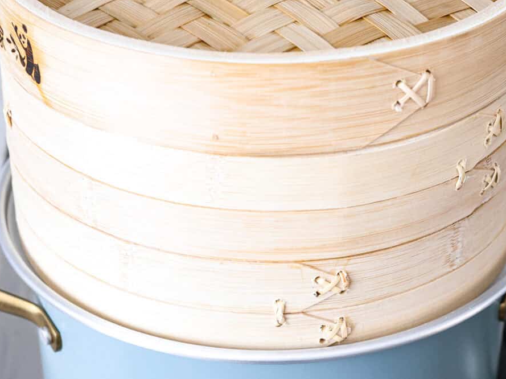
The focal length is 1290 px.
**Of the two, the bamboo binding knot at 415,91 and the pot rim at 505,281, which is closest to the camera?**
The bamboo binding knot.

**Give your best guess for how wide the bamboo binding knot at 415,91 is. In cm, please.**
Approx. 2.0 centimetres.

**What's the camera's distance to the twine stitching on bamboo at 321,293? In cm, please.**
Approx. 57.2 centimetres.

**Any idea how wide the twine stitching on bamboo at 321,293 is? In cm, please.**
Approx. 3.8 centimetres.

